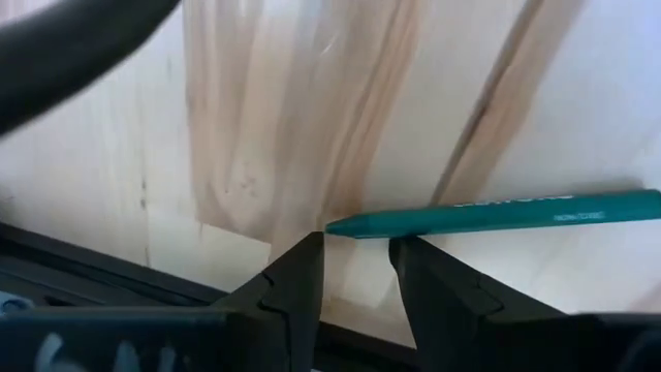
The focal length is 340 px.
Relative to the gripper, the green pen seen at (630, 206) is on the right.
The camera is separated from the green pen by 8.0 cm.
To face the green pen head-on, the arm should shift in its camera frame up.
